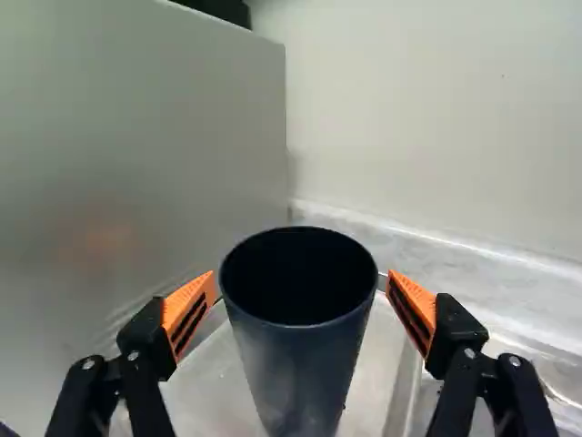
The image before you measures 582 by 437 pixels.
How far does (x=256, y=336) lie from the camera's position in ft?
0.333

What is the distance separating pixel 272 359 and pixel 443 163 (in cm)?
31.1

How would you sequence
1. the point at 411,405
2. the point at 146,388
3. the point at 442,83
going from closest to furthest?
the point at 146,388
the point at 411,405
the point at 442,83

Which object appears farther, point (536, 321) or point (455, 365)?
point (536, 321)

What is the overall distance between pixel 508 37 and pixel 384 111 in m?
0.138

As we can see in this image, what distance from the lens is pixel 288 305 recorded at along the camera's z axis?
183 millimetres

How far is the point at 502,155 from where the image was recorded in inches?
9.97

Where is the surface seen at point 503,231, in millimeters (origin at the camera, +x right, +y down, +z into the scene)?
(268, 6, 281)

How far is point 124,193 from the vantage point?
0.532 feet

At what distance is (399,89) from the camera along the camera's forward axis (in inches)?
11.08

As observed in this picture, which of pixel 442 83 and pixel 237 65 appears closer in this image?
pixel 237 65

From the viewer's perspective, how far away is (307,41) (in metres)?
0.315

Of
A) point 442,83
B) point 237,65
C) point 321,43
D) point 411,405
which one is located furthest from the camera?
point 321,43

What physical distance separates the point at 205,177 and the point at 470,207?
333mm

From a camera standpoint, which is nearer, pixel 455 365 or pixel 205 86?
pixel 455 365

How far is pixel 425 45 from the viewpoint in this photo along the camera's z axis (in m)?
0.251

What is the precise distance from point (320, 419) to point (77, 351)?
0.610 ft

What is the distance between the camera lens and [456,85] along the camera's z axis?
0.822 feet

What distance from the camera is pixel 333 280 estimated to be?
0.541ft

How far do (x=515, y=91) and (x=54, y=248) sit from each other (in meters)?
0.434

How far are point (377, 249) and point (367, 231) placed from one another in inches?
1.33

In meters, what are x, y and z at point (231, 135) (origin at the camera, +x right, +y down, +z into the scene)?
(-0.073, -0.098, 0.232)

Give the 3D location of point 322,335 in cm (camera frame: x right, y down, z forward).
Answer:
(1.0, 4.8, 9.5)
